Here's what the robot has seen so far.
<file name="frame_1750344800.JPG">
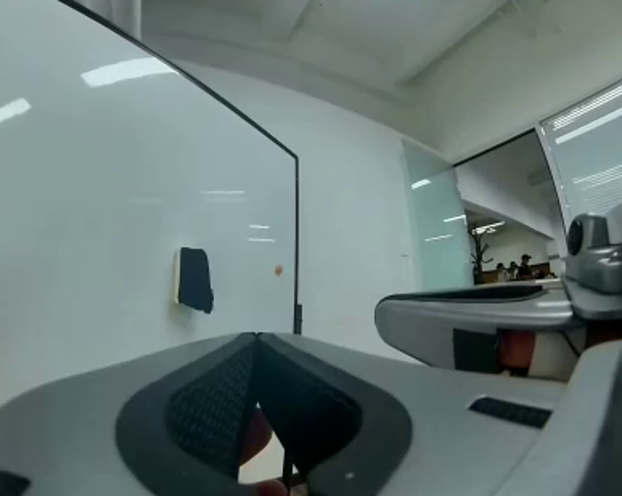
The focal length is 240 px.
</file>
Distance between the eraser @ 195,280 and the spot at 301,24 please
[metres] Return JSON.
{"value_m": 2.64}
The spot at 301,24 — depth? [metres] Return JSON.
{"value_m": 1.81}
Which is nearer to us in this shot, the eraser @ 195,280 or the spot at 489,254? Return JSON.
{"value": "eraser @ 195,280"}
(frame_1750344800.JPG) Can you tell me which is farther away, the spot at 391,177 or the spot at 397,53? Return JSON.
{"value": "spot at 397,53"}
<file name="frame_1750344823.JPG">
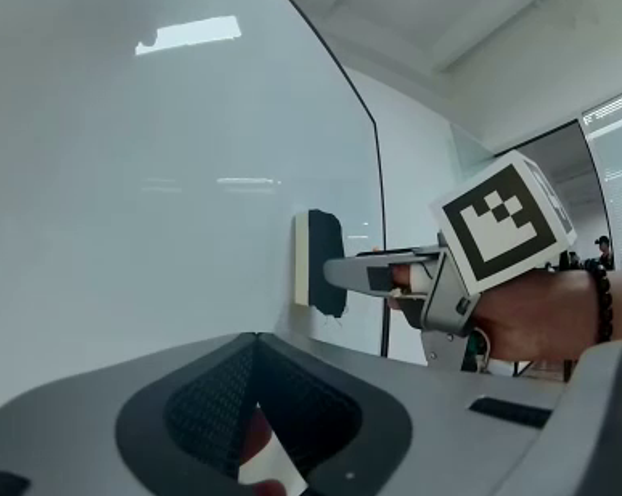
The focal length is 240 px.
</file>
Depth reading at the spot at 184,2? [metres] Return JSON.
{"value_m": 0.14}
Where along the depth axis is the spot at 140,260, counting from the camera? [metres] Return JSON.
{"value_m": 0.13}
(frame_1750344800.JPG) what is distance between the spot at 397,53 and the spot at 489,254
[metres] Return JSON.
{"value_m": 2.60}
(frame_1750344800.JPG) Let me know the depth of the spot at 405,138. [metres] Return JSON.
{"value_m": 2.21}
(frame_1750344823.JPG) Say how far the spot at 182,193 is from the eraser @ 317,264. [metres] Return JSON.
{"value_m": 0.17}
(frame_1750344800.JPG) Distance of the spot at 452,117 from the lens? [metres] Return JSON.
{"value_m": 2.52}
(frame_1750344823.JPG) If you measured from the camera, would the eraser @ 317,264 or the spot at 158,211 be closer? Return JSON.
{"value": "spot at 158,211"}
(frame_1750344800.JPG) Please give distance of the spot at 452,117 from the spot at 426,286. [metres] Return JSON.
{"value_m": 2.01}
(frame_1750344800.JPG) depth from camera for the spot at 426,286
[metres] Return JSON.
{"value_m": 2.06}
